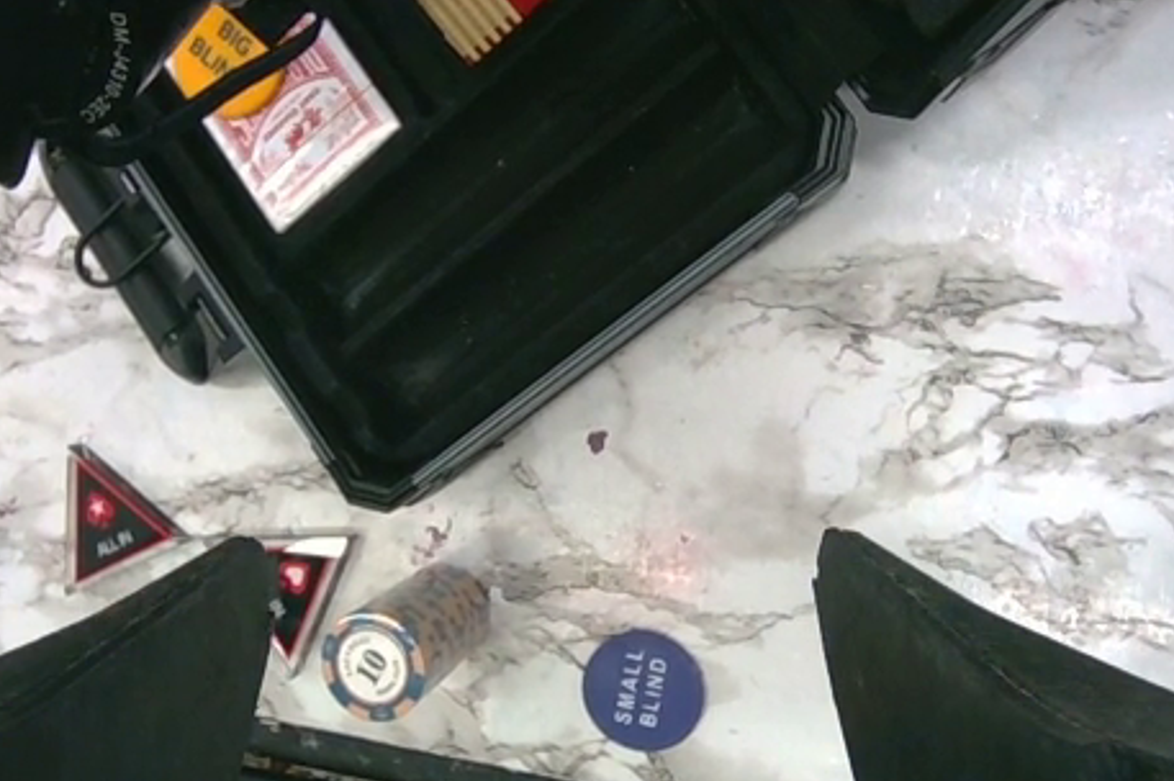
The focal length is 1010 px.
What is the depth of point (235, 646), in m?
0.13
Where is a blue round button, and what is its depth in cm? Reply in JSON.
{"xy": [643, 682], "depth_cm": 39.3}
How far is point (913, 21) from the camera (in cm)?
28.7
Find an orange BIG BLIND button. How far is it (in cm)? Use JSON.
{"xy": [222, 44], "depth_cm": 38.4}
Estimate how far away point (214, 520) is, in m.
0.44
